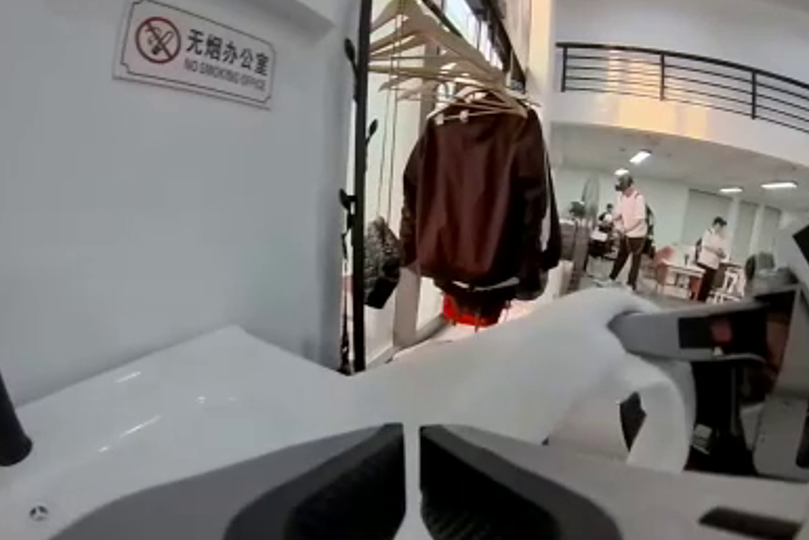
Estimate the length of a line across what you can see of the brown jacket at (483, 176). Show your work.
Real size ~ 63.9 cm
Endpoints: (478, 286), (487, 116)
Size in the image = sqrt((487 - 478)**2 + (286 - 116)**2) = 170 px
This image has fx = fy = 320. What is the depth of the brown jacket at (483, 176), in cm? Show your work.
Distance = focal length * real size / size in the image = 320 * 63.9 / 170 = 120.3 cm
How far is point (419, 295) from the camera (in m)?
1.75
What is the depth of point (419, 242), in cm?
129.1
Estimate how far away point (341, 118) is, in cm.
59.5
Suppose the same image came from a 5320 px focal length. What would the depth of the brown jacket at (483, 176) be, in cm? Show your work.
Distance = focal length * real size / size in the image = 5320 * 63.9 / 170 = 1999.7 cm
